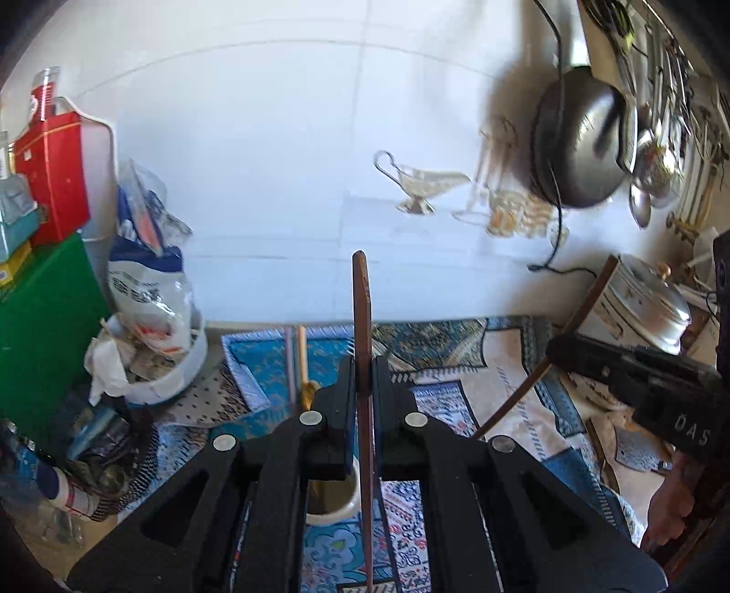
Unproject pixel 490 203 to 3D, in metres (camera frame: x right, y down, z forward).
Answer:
(0.182, -0.131, 0.365)

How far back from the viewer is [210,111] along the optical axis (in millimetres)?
246

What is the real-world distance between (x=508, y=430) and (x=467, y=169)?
1.323 feet

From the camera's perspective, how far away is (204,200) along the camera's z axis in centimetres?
31.3

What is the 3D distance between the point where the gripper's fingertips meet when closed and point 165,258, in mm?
248

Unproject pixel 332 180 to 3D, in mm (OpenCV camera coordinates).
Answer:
(-41, -140, 327)

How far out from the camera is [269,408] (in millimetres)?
370

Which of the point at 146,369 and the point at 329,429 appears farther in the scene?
the point at 146,369

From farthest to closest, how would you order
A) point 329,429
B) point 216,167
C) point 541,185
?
point 541,185 → point 216,167 → point 329,429

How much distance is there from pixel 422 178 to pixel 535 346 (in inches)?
16.08

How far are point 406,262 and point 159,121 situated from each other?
0.408 metres

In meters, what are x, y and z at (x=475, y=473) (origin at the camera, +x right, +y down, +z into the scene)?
(0.030, 0.050, 0.061)

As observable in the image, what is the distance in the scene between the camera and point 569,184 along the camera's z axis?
0.285m

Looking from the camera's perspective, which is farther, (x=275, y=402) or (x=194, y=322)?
(x=275, y=402)

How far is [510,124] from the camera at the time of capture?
29.2 centimetres

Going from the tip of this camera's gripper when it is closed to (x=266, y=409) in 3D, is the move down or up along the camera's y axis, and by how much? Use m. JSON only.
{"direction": "down", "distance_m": 0.134}

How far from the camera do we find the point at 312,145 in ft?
0.973

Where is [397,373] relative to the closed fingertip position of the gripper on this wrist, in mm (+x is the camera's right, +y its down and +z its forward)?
(54, 100, 328)

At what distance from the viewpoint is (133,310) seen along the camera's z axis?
0.842 feet

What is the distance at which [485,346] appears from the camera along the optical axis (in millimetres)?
514

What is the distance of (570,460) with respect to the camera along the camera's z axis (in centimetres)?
31.4

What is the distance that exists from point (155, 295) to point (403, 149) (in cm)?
34.4

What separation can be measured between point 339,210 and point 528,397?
1.484 feet

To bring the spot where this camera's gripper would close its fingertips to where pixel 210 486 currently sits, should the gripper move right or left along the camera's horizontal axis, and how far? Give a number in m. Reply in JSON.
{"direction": "left", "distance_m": 0.037}

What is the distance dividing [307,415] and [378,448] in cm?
2.4

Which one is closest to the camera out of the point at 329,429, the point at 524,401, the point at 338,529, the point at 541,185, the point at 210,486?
the point at 210,486
